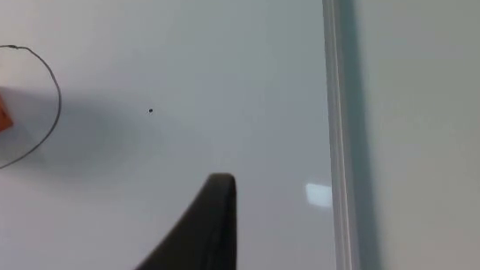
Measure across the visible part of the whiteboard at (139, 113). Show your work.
Actual size ≈ 27.8 cm
Edges: (12, 113), (344, 113)
Size in the image = 344 - 12 = 332 px
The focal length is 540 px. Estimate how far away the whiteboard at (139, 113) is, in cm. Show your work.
Distance from the camera = focal length · actual size / size in the image = 540 · 27.8 / 332 = 45.2 cm
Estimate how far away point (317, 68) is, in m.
0.48
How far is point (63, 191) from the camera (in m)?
0.41
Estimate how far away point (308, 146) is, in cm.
42.6
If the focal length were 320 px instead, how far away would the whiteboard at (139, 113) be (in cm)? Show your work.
Distance from the camera = focal length · actual size / size in the image = 320 · 27.8 / 332 = 26.8 cm
